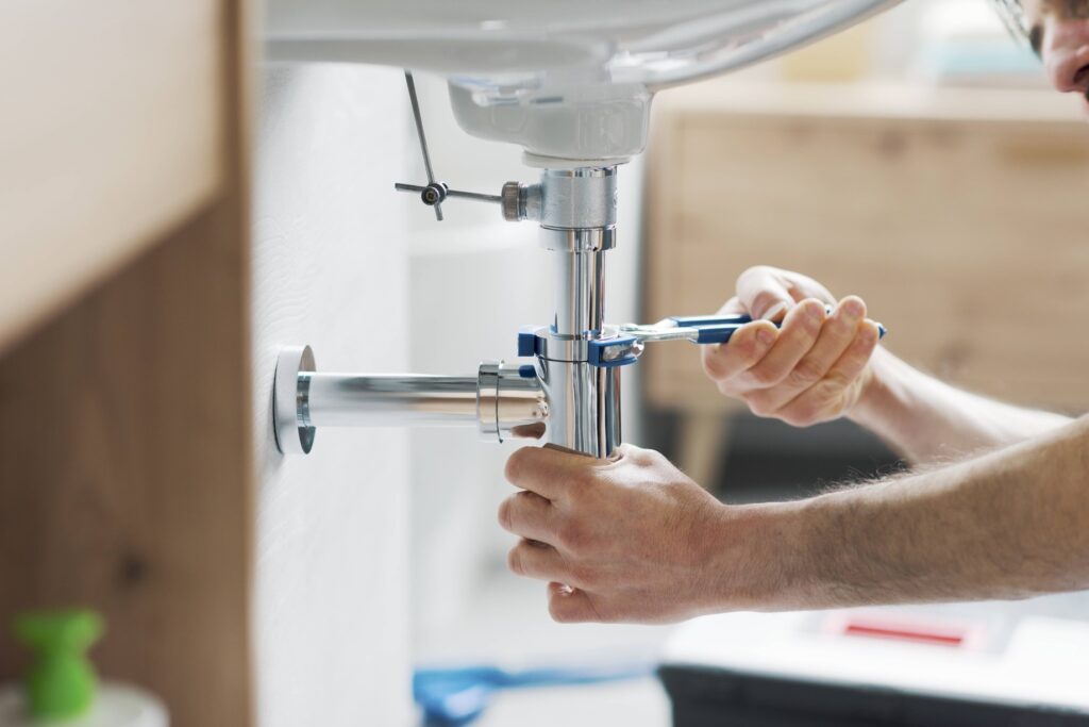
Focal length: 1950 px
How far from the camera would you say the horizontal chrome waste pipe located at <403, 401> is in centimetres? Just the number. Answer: 120.5
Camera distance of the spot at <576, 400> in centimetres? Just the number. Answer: 117.5
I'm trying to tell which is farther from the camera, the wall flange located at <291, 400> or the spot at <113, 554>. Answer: wall flange located at <291, 400>
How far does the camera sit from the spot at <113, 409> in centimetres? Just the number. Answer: 92.8
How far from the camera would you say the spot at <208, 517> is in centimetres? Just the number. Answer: 92.8
